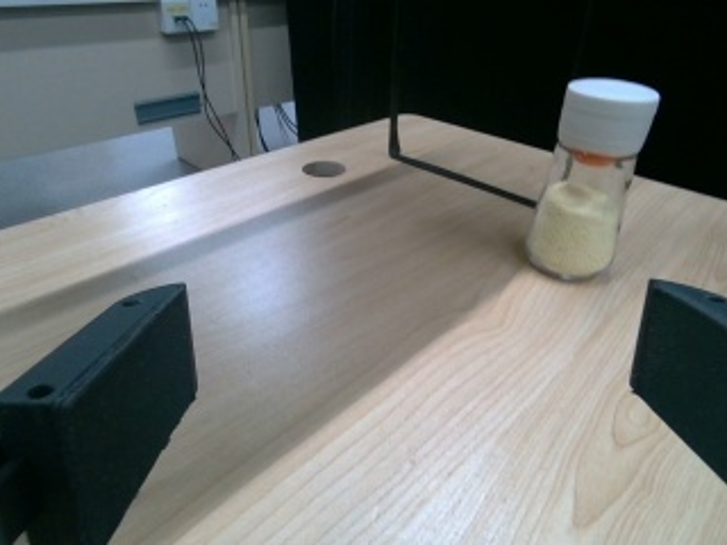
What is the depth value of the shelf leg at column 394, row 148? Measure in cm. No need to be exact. 58
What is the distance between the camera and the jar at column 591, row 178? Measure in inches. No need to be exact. 13
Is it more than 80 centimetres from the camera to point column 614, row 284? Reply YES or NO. NO
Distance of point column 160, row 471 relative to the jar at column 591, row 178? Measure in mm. 301
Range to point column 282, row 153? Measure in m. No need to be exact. 0.61
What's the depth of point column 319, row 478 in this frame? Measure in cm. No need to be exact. 22
